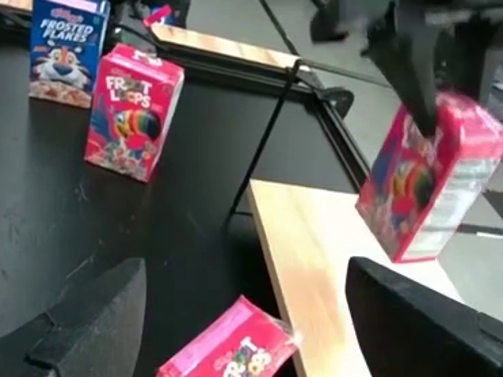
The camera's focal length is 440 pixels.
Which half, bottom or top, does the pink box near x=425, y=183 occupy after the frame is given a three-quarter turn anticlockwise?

Bottom

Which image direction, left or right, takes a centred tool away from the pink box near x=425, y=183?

Left

